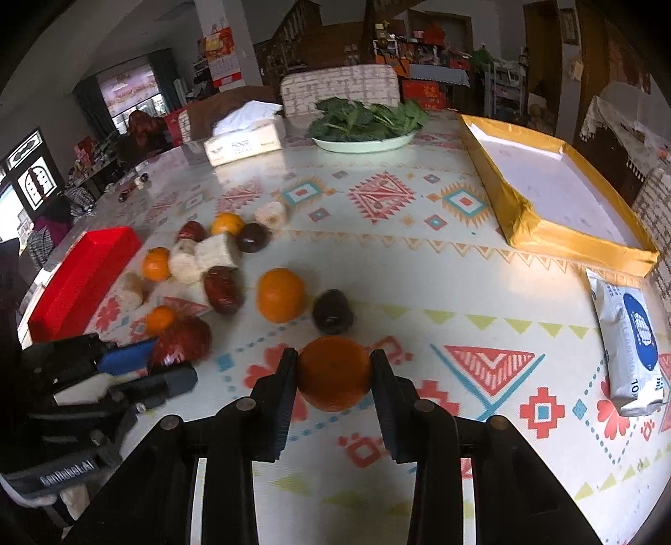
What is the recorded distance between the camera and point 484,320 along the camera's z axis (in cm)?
15.0

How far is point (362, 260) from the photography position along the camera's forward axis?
201mm

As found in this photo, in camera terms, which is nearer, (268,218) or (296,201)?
(268,218)

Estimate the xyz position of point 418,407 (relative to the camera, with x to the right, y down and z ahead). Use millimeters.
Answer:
(29, 39, 75)

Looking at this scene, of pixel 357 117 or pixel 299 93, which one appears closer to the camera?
pixel 357 117

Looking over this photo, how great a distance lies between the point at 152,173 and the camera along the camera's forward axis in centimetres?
56.4

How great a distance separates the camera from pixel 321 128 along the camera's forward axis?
0.341 metres

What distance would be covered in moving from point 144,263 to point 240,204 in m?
0.138

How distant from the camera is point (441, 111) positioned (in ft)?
1.591

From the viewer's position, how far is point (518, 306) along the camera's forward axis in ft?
0.494

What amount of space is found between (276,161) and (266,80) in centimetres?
299.4

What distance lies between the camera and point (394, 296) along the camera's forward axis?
175mm

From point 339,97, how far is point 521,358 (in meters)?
0.914

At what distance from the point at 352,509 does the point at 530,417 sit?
11.3cm

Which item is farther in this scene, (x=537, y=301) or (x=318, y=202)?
(x=318, y=202)

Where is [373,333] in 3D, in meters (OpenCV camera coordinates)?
(0.027, 0.028, 0.160)

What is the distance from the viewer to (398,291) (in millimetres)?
177

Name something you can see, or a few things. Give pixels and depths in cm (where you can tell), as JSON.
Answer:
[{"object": "yellow-rimmed box", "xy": [520, 218], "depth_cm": 15.9}, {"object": "wipes packet", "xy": [629, 344]}, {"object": "plum", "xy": [332, 310], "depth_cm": 15.0}, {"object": "date", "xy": [222, 289], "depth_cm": 17.6}, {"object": "tissue box", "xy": [245, 141], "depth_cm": 37.9}, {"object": "red tray", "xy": [80, 281]}]
